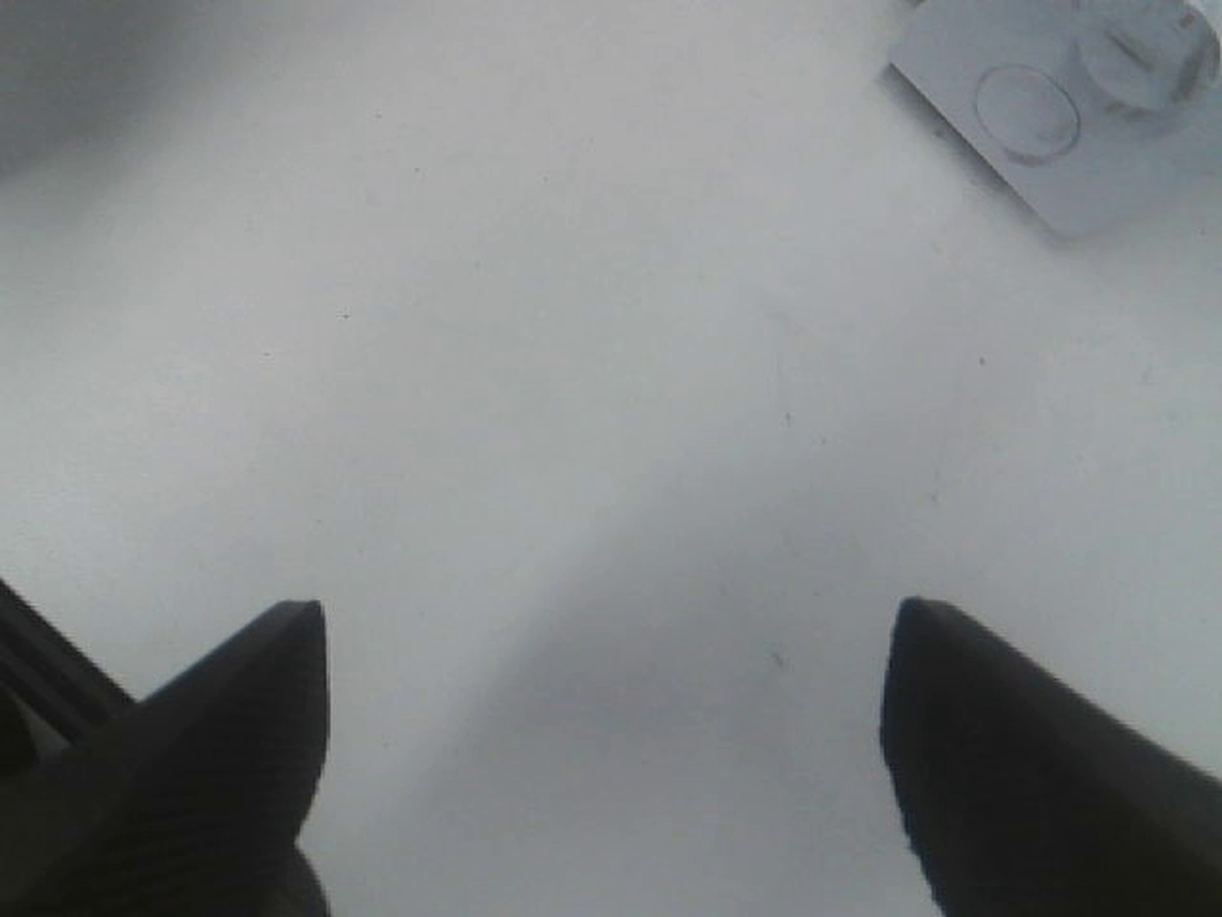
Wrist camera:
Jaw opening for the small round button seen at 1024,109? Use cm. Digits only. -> 3.6
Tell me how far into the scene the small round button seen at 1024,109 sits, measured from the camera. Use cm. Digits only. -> 30.5
